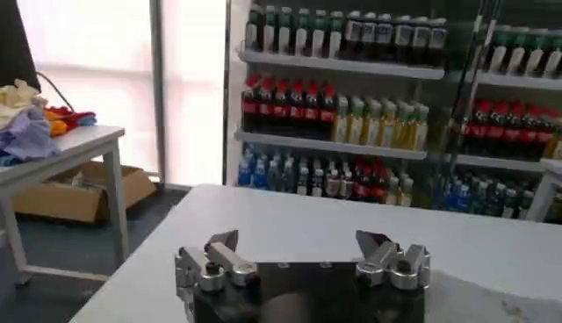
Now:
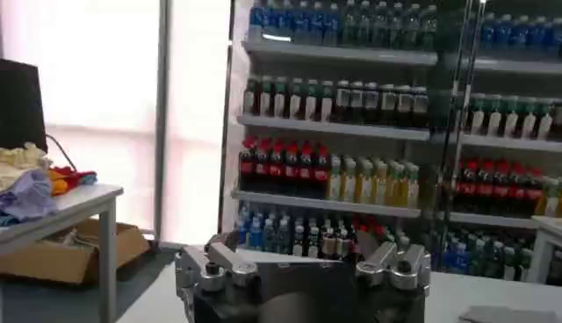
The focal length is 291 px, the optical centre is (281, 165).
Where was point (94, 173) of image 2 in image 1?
[92, 113]
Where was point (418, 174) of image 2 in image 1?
[427, 115]
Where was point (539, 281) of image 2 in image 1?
[538, 219]
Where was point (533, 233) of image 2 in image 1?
[538, 175]
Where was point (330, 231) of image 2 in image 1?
[335, 173]
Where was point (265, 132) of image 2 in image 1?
[269, 70]
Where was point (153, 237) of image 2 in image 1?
[158, 179]
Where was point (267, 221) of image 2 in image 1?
[272, 163]
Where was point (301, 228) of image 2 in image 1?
[306, 170]
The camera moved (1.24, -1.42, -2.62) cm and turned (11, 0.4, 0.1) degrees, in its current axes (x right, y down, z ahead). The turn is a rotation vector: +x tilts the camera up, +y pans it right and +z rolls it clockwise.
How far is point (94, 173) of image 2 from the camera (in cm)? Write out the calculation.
Match in image 1: (92, 113)
Lens distortion: small
With the camera's turn undone = (92, 113) rotated by (-11, -0.4, -0.1) degrees = (92, 170)
Disparity in y = 170 - 173 = -3 px, too small to triangulate
Depth ≈ 110.0 cm
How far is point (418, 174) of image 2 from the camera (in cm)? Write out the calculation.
Match in image 1: (427, 115)
Lens distortion: small
With the camera's turn undone = (427, 115) rotated by (-11, -0.4, -0.1) degrees = (422, 171)
Disparity in x = 422 - 418 = 4 px, too small to triangulate
Depth ≈ 137.5 cm
